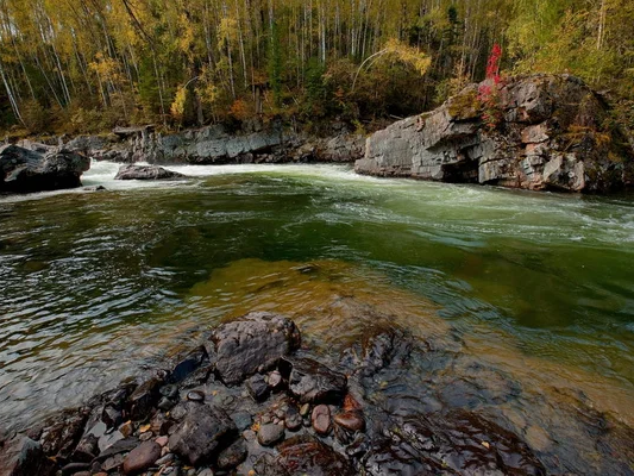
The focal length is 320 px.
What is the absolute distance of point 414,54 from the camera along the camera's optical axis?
22374 millimetres

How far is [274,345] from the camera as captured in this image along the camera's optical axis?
3.80 metres

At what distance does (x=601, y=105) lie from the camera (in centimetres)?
1468

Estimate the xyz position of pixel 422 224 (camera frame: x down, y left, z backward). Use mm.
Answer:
(-408, -3149, -9561)

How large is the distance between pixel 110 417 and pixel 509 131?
57.4 ft

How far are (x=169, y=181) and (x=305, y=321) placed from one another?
1652cm

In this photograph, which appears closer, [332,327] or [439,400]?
[439,400]

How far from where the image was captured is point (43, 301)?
5.20m

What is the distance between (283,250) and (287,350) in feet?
13.0

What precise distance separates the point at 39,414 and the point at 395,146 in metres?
18.4

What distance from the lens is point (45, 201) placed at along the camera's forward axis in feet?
43.4

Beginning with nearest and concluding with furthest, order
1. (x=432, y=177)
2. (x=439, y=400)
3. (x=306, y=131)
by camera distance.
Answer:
(x=439, y=400)
(x=432, y=177)
(x=306, y=131)

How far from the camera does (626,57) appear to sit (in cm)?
1653

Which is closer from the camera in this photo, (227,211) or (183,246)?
(183,246)

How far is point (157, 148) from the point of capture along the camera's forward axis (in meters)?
27.6

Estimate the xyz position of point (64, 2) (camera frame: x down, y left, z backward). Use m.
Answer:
(-20.43, 21.94, -27.86)

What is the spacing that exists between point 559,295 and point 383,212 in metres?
6.24

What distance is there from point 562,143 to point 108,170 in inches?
1047

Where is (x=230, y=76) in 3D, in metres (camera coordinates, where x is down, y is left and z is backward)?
(-14.65, 7.90, -29.15)

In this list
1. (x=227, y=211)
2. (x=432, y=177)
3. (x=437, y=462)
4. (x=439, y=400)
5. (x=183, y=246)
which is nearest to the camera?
(x=437, y=462)

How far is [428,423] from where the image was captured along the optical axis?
285cm

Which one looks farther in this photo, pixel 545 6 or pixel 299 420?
pixel 545 6

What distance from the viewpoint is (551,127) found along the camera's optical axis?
551 inches
